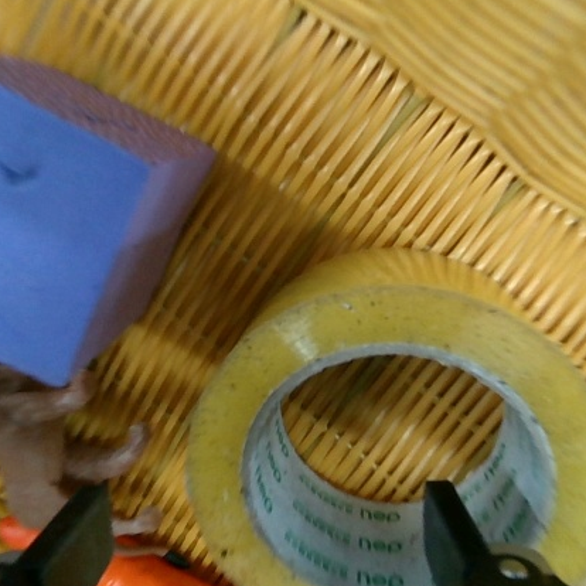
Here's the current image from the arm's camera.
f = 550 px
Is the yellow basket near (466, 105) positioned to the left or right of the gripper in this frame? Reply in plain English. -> Easy: right.
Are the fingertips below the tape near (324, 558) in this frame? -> No.
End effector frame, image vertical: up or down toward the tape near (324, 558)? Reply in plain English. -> Down, in its own frame.
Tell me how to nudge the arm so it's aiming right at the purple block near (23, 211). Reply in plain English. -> Slide 5.2 cm left and 8.2 cm up.
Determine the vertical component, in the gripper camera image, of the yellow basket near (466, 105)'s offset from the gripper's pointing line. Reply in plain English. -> 11.2 cm up in the wrist view.
